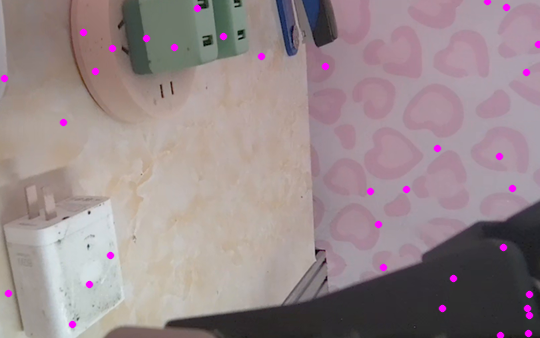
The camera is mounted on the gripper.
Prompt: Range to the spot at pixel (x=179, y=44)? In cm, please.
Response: roughly 23.7 centimeters

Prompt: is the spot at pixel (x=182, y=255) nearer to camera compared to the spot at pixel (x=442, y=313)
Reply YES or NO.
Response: NO

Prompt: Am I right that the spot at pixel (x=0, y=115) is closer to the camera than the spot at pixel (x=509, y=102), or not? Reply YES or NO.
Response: YES

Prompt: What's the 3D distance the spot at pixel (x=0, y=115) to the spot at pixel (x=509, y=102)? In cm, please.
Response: roughly 65.3 centimeters

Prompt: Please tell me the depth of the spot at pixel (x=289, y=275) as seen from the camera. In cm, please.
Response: roughly 61.0 centimeters

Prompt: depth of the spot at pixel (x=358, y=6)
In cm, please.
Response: roughly 72.0 centimeters

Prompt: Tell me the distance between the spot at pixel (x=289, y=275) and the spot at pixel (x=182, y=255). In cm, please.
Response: roughly 27.7 centimeters

